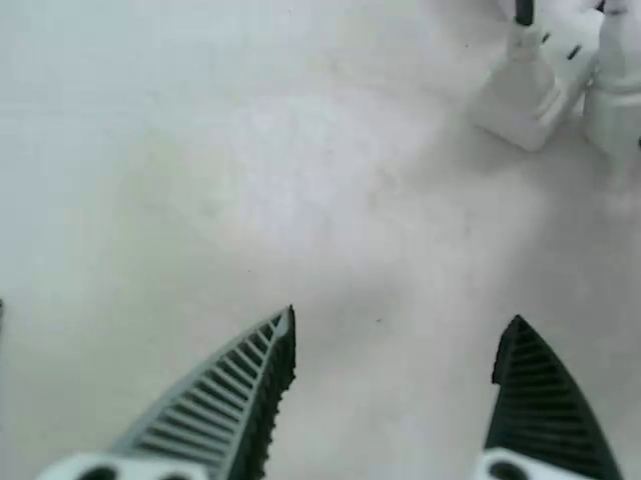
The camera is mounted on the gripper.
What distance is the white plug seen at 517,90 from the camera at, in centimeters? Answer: Close to 15.8 cm.
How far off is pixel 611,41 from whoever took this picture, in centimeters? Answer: The camera is 14.7 cm from pixel 611,41.
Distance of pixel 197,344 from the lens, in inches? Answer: About 7.4 in.
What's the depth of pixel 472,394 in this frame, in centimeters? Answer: Maybe 15.9 cm.
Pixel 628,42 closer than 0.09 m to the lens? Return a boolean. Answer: false
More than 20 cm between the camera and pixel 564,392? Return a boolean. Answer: false
